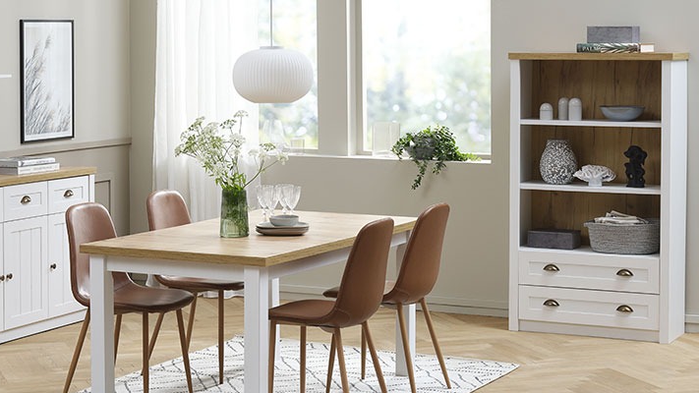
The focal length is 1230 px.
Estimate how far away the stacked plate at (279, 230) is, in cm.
512.9
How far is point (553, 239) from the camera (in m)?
6.613
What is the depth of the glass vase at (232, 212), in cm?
509.0
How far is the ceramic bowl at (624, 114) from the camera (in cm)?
639.8
